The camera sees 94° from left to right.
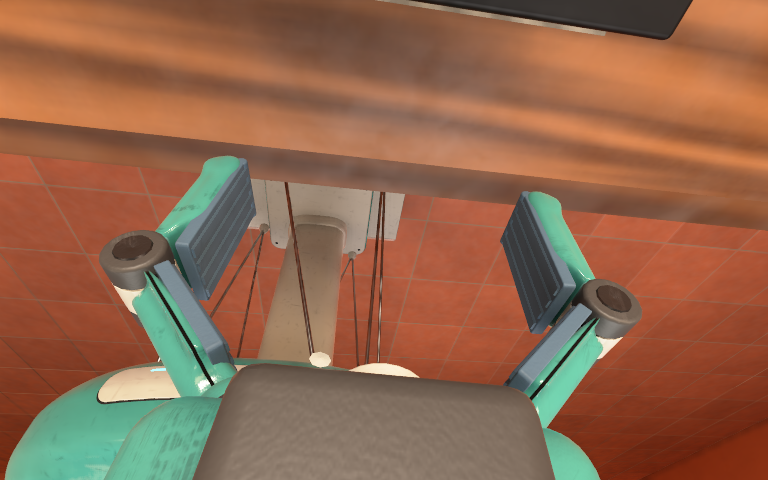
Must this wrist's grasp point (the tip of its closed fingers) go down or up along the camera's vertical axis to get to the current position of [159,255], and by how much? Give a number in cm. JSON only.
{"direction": "down", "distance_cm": 1.8}

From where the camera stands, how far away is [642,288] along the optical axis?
166.0 cm

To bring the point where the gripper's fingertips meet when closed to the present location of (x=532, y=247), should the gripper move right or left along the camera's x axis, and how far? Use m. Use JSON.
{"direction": "right", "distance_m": 0.048}

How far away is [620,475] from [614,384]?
222.6 cm

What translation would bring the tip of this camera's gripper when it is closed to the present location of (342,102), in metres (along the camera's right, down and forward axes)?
(-0.023, -0.062, 0.066)

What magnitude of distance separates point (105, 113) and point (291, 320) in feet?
2.106

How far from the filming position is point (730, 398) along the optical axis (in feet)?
8.150

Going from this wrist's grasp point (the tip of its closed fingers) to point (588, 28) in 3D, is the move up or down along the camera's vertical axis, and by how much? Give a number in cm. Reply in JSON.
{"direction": "up", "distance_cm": 4.4}

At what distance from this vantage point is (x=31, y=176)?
3.945 ft

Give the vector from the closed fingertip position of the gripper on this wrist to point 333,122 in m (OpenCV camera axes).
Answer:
(-0.029, -0.053, 0.074)

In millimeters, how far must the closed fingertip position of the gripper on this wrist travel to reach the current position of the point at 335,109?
94

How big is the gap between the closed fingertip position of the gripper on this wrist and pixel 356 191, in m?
0.880

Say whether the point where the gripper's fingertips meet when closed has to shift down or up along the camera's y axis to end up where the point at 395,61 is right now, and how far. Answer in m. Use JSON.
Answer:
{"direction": "up", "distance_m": 0.078}

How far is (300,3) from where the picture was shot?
170 mm

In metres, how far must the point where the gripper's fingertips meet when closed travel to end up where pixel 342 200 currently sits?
0.901

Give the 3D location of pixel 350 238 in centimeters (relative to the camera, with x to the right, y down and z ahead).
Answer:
(-10.4, -0.5, 112.2)

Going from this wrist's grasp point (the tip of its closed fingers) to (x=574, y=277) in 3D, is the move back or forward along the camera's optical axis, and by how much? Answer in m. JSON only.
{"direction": "back", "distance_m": 0.033}

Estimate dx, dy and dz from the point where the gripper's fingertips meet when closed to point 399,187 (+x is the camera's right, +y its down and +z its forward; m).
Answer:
(0.011, -0.020, 0.105)

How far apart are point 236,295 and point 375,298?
63.0 centimetres

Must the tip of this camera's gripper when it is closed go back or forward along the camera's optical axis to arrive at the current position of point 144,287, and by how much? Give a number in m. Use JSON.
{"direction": "back", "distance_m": 0.046}
